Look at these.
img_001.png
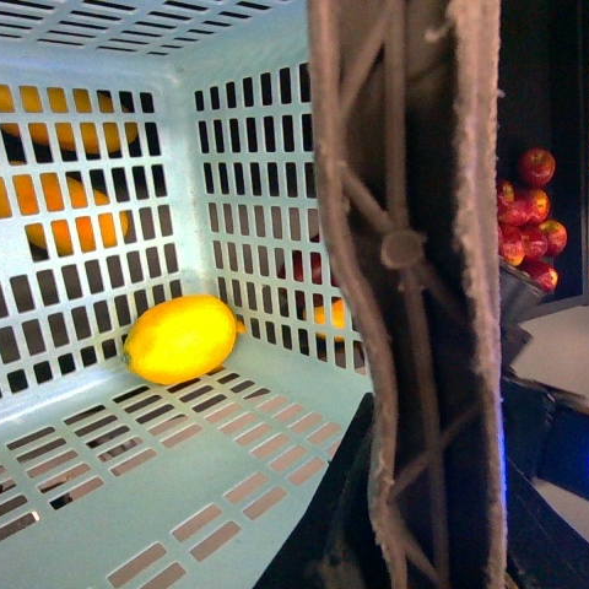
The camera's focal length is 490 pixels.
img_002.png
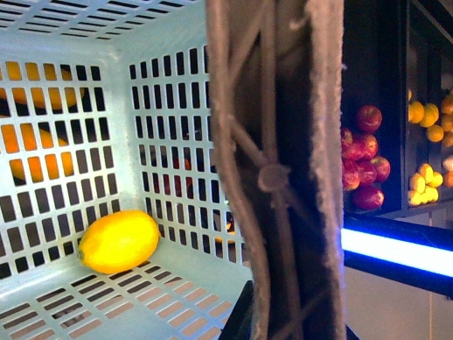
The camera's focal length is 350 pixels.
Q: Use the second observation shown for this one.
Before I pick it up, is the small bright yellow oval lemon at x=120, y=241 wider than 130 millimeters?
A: No.
